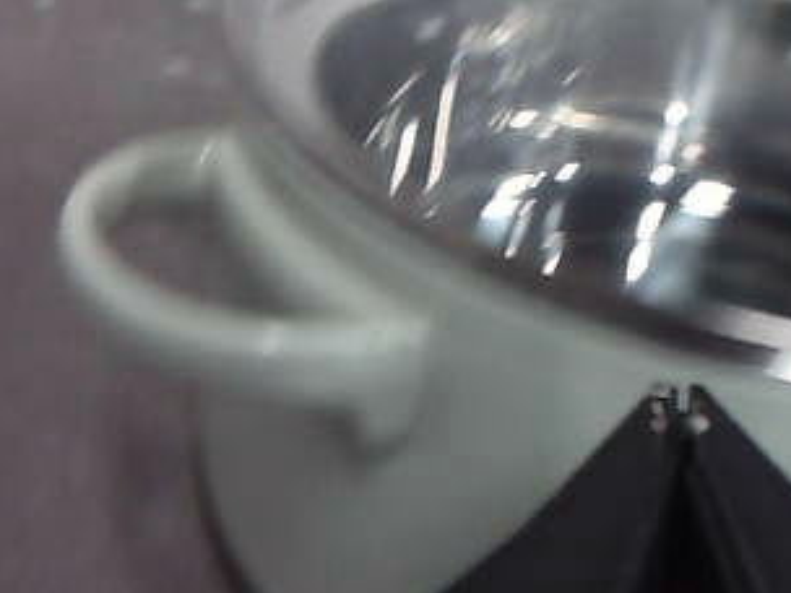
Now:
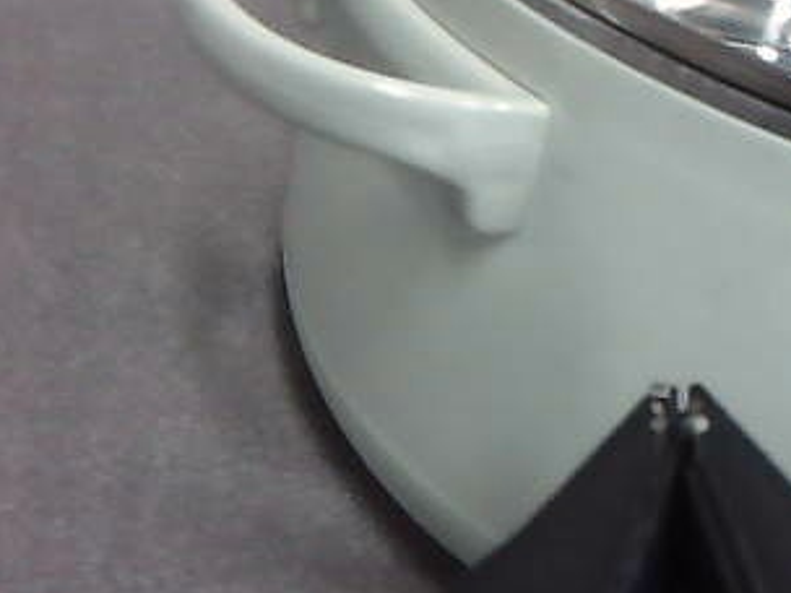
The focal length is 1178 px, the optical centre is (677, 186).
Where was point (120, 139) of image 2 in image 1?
[34, 332]
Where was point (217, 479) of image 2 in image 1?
out of view
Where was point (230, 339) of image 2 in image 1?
[155, 533]
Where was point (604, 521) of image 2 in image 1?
on the gripper
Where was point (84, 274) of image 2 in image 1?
[5, 483]
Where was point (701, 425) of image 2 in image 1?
on the gripper
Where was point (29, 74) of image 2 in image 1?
out of view
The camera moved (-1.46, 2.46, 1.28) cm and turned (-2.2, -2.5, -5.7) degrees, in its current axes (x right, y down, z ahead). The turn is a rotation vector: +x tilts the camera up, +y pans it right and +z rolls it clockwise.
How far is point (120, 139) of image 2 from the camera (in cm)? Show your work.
Same point in image 1: (34, 332)
Lens distortion: small
Without the rotation = (34, 332) rotated by (2.2, 2.5, 5.7) degrees = (92, 223)
Disparity in y = 223 - 139 = 84 px
Pixels from centre = 223 - 186 = 37 px
Depth = (focal length · move down - pixels from centre · move ahead) / disparity = (1178 · 2.46 - 37 · 1.28) / 84 = (2897.88 - 47.36) / 84 = 2850.52 / 84 = 33.9 cm
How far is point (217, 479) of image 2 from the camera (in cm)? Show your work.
Same point in image 1: out of view, so can't triangulate
Depth ≈ 25.5 cm
